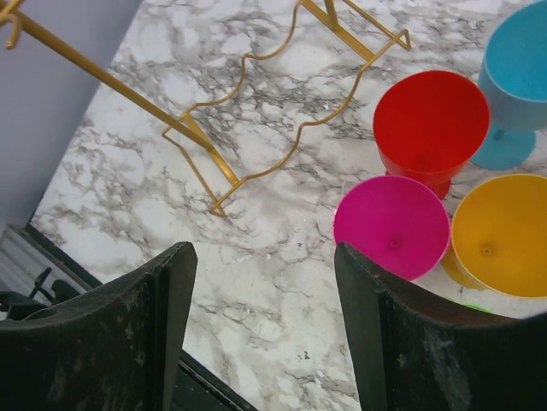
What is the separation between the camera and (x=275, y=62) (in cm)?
51.6

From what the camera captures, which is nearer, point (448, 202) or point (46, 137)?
point (448, 202)

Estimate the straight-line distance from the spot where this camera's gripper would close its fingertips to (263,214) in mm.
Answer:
325

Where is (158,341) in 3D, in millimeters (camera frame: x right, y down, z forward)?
(-37, 41, 104)

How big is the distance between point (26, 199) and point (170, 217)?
371 millimetres

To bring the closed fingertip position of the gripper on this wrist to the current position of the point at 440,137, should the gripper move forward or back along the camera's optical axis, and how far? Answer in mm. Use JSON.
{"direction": "forward", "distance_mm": 150}

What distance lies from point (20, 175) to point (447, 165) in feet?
2.439

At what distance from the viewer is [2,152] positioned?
609 mm

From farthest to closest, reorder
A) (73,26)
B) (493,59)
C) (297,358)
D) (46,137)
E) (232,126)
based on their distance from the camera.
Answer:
(46,137), (73,26), (232,126), (297,358), (493,59)

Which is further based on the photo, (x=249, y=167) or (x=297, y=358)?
(x=249, y=167)

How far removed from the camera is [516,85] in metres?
0.291

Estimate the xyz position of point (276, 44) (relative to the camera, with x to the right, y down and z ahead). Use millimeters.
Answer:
(1, -255, 522)

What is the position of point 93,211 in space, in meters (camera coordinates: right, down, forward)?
(-0.327, 0.006, 0.596)

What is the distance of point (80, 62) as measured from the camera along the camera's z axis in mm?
273

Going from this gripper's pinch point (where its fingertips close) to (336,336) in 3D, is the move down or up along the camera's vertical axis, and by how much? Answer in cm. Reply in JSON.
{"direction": "down", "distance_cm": 13.7}

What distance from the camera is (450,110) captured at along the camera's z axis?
27.7 centimetres

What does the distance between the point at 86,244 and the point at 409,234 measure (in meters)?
0.538

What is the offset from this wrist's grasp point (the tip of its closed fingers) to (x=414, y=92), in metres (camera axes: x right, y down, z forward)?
(0.121, -0.115, 0.128)

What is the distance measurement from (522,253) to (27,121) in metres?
0.783

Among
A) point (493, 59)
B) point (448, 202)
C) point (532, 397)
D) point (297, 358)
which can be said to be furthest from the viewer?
point (297, 358)

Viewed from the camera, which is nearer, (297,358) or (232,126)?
(297,358)

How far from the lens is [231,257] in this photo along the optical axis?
479 mm

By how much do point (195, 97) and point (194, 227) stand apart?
0.222m

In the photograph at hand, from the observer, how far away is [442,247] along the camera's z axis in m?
0.240

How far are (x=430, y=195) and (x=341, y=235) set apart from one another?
0.243 ft

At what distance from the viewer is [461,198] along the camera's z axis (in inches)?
15.19

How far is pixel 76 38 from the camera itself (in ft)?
2.072
